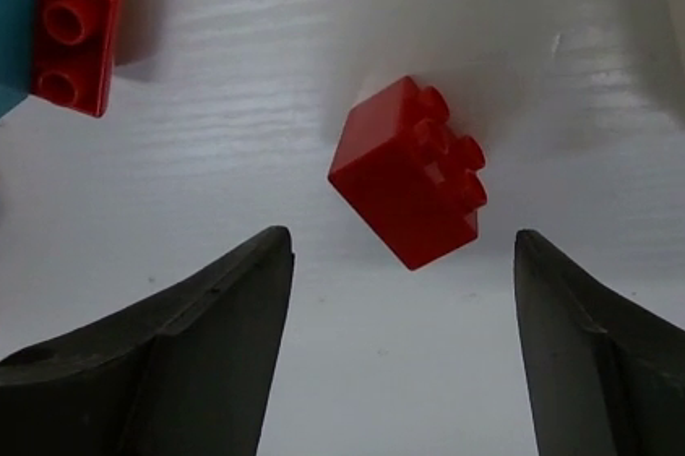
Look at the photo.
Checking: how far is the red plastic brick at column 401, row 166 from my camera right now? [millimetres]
135 mm
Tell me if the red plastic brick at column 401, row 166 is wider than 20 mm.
yes
